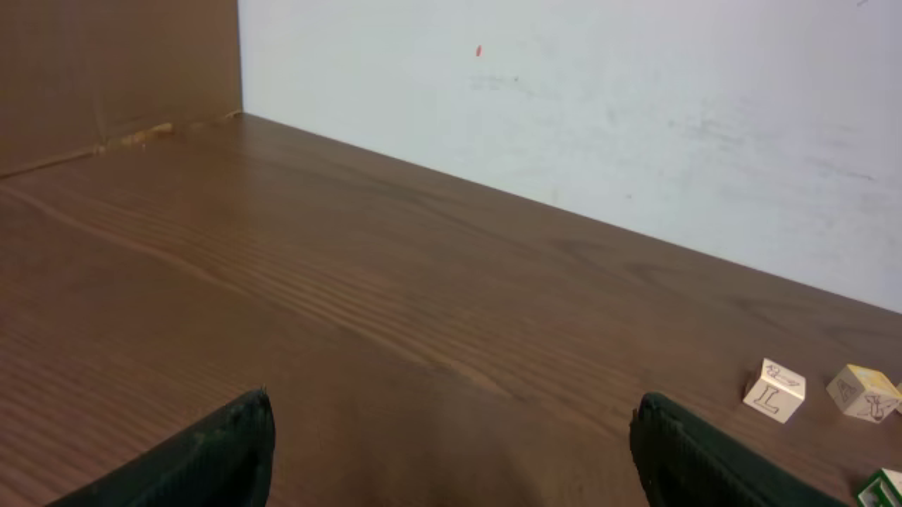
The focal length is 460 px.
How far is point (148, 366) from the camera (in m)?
0.287
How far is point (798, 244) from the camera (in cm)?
53.4
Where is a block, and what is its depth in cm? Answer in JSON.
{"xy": [775, 395], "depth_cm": 34.2}
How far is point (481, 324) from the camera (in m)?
0.382
